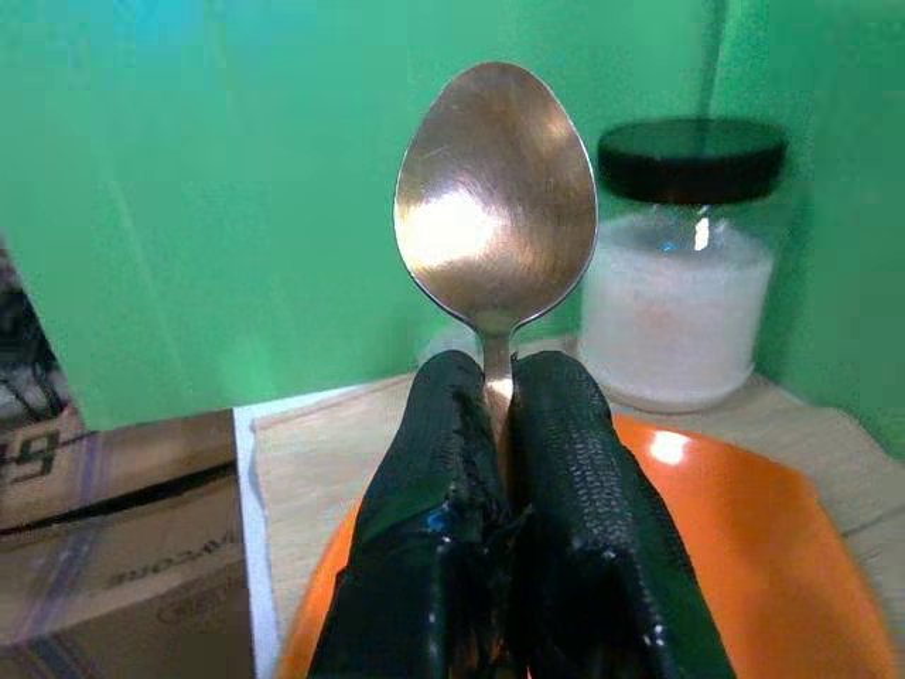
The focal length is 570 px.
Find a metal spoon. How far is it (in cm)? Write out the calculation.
Location: (494, 197)
Edges: (431, 299), (597, 223)
Size in the image = sqrt((597 - 431)^2 + (299 - 223)^2) = 183 px
Real size: about 3.7 cm
Depth = focal length * real size / size in the image = 570 * 3.7 / 183 = 11.5 cm
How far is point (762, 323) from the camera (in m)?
0.341
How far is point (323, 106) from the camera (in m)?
0.328
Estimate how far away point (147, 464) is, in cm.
60.2
